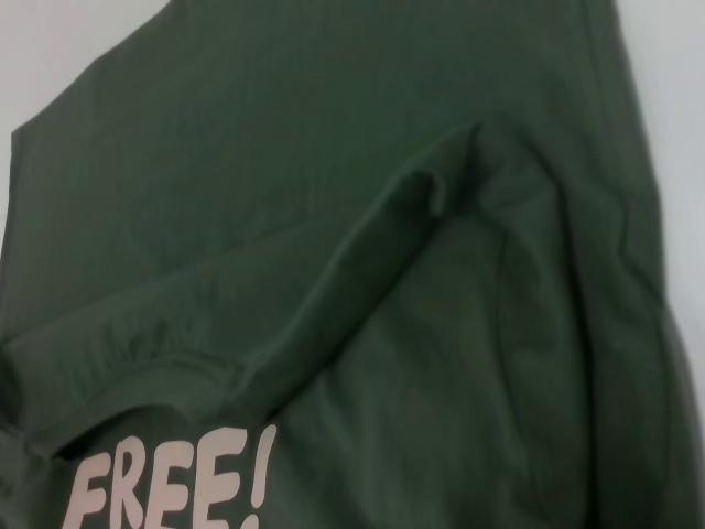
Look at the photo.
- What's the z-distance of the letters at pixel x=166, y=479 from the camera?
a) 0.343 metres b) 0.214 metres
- a
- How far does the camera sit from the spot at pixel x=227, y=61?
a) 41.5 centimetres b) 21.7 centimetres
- a
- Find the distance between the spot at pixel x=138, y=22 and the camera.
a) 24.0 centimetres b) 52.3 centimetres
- b
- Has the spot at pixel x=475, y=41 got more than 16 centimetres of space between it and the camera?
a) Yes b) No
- a
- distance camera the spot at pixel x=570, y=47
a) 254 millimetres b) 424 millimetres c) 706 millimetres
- a
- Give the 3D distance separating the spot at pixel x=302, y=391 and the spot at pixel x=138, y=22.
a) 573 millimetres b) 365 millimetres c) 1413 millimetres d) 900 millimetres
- b
